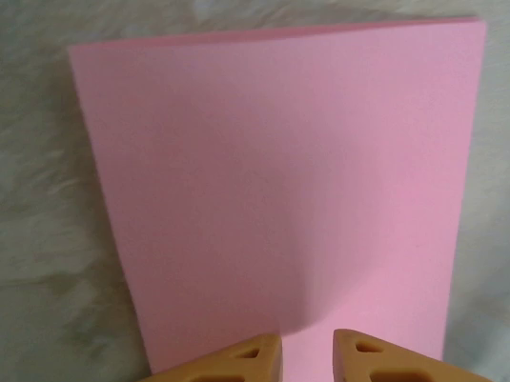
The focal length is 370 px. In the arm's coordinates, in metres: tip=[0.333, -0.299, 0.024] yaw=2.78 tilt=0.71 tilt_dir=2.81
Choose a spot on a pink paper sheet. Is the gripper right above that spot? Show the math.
Pink paper sheet: at (282, 166)
Spot straight below the gripper: (296, 340)
Error right in the image ≈ -0.004 m
Error up in the image ≈ 0.048 m
Image right, in the arm's axes = (cos(yaw), sin(yaw)) = (cos(2.78), sin(2.78)) = (-0.935, 0.354)
Image up, in the arm's axes = (-sin(yaw), cos(yaw)) = (-0.354, -0.935)
Move = error right × image right + error up × image up = -0.004 × (-0.935, 0.354) + 0.048 × (-0.354, -0.935) = (-0.013, -0.046) m
Goal = tip + move = (0.333, -0.299) + (-0.013, -0.046) = (0.320, -0.345) m
Distance to move = √((-0.013)² + (-0.046)²) = 0.048 m
Lined up (within 0.02 m)? 0.048 ≥ 0.02, so no
